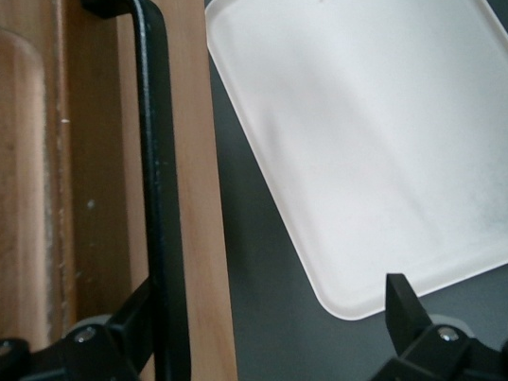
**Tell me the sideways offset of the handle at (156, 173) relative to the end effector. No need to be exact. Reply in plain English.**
Approximately 4 centimeters left.

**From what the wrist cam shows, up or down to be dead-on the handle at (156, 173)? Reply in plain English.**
Up from the camera's view.

